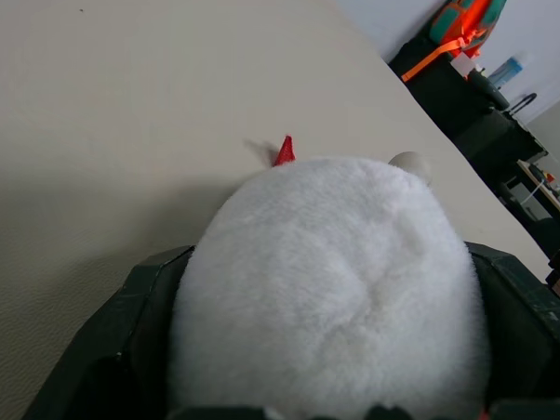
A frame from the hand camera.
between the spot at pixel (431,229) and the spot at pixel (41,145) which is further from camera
spot at pixel (41,145)
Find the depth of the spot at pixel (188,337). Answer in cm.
7.0
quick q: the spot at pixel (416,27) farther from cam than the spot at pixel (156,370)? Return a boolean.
True
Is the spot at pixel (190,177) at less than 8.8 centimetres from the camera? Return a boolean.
False
